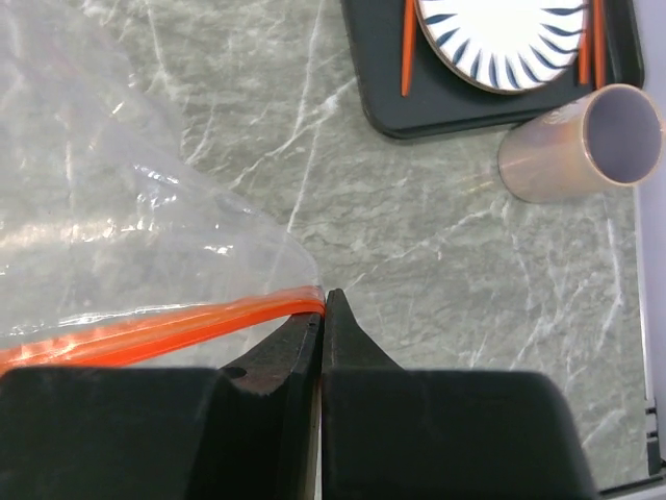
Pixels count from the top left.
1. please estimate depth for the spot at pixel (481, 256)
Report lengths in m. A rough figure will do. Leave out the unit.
0.43
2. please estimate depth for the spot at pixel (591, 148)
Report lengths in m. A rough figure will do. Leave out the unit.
0.38
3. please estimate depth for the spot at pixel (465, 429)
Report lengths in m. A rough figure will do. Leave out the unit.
0.03
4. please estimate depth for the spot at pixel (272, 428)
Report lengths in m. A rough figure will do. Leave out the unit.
0.05
